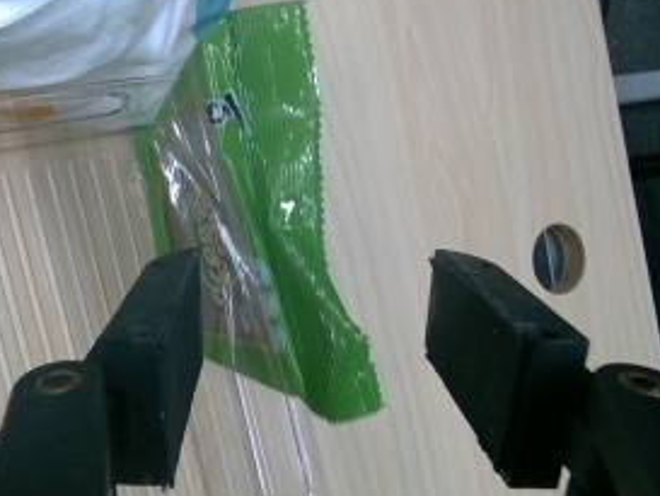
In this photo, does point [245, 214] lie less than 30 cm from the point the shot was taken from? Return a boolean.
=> true
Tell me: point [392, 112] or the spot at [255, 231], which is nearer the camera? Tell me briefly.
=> The spot at [255, 231], it seems.
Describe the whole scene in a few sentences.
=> A robot gripper with two black fingers is held over a pale wooden table. A shiny, crinkled plastic package lies on the table, partly between the fingers, with clear plastic items on the left side. Something white sits in the top left corner, and the tabletop has a hole near its right edge.
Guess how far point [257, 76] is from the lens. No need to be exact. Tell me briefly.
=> Close to 14 cm.
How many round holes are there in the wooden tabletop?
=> There is one round hole in the tabletop.
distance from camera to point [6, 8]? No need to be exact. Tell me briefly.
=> Somewhere near 18 cm.
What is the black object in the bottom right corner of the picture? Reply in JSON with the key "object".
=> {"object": "gripper finger"}
